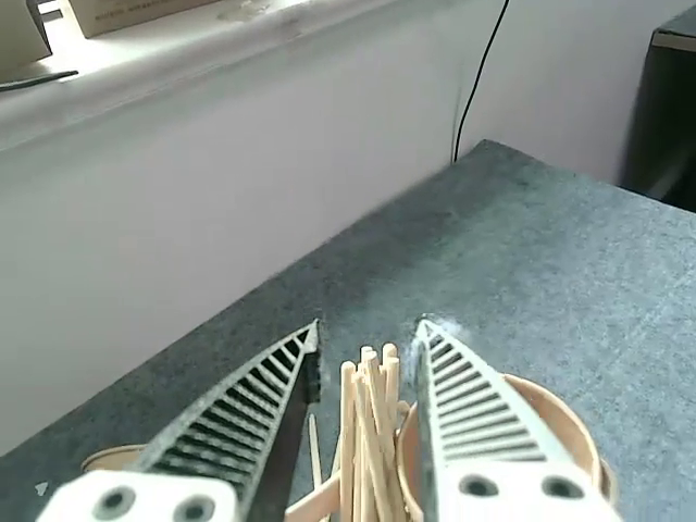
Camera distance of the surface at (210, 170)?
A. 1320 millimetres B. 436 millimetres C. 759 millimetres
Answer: B.
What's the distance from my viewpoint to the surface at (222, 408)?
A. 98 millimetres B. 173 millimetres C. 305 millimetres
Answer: A.
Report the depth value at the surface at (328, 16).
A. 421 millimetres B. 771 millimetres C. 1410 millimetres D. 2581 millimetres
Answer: A.
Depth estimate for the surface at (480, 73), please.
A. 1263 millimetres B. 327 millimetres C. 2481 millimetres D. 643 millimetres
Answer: D.
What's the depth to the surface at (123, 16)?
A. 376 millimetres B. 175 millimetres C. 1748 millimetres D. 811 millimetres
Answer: A.
